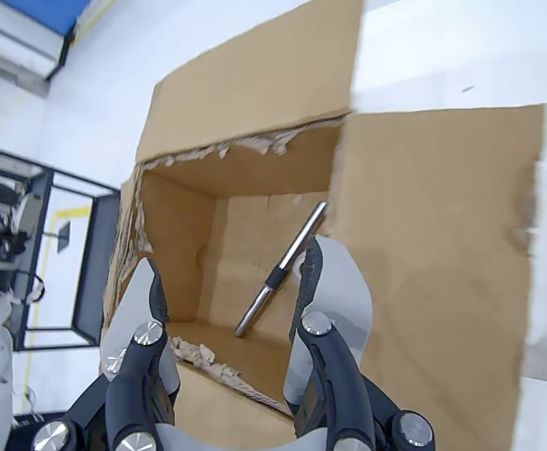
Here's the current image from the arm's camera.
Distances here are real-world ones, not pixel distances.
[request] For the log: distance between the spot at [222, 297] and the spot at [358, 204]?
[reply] 32 centimetres
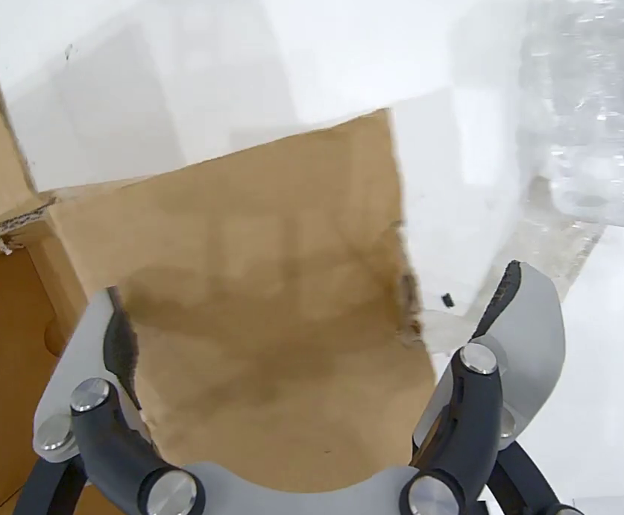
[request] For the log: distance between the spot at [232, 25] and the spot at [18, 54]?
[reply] 21 centimetres
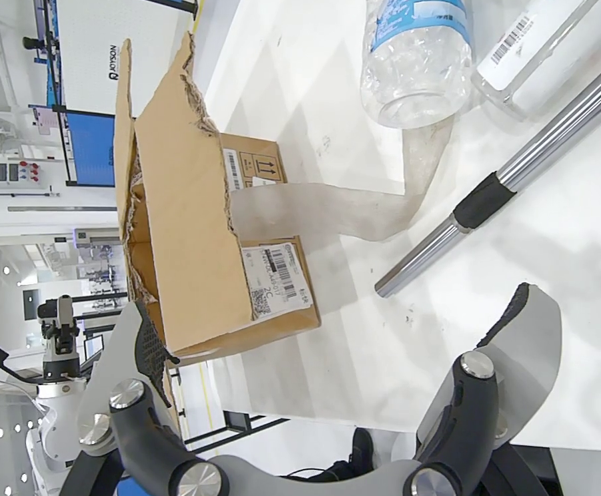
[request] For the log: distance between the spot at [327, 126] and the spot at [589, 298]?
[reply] 27 centimetres
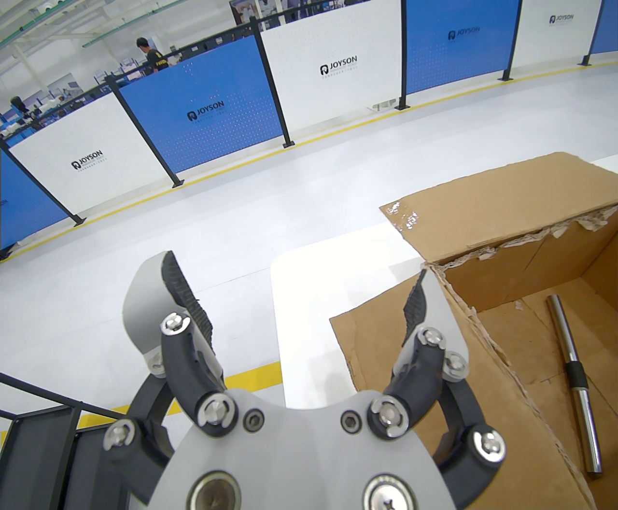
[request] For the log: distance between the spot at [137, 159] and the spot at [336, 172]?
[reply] 220 centimetres
